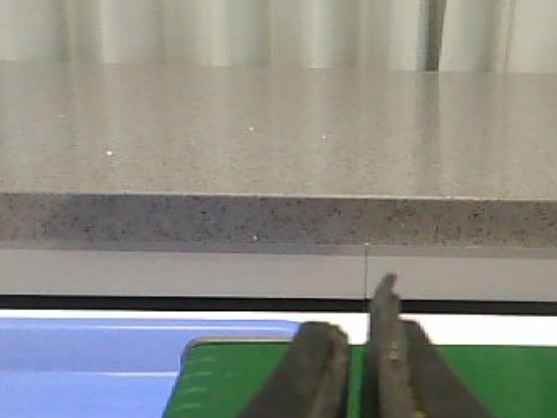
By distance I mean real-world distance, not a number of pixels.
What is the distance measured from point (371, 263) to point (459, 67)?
635mm

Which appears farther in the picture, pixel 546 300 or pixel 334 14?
pixel 334 14

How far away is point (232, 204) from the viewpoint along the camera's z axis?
621mm

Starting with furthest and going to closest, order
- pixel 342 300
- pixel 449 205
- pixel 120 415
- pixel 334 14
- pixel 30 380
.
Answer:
pixel 334 14, pixel 342 300, pixel 449 205, pixel 30 380, pixel 120 415

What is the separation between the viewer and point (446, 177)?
65.7cm

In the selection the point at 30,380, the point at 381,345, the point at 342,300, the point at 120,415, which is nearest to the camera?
the point at 381,345

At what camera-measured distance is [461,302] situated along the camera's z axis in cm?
63.8

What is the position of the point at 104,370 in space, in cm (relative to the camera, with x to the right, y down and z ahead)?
(-11.3, 10.6, 55.7)

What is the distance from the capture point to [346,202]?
61.3cm

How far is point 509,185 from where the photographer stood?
636 mm

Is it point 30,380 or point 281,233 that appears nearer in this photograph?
point 30,380

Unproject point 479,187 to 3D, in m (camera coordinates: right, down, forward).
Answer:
(0.158, -0.017, 0.631)

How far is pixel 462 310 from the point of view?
640 millimetres

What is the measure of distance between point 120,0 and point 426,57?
44.3cm

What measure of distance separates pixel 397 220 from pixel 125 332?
0.211 metres

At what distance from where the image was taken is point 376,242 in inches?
24.54

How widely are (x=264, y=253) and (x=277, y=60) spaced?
2.014 ft

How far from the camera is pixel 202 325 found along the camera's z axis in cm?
55.8

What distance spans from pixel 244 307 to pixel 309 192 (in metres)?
0.110

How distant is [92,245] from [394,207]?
0.232m

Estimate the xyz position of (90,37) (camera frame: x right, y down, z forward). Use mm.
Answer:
(-264, -244, 1190)

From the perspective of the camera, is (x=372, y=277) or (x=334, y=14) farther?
(x=334, y=14)

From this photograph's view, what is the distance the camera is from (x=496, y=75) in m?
1.148
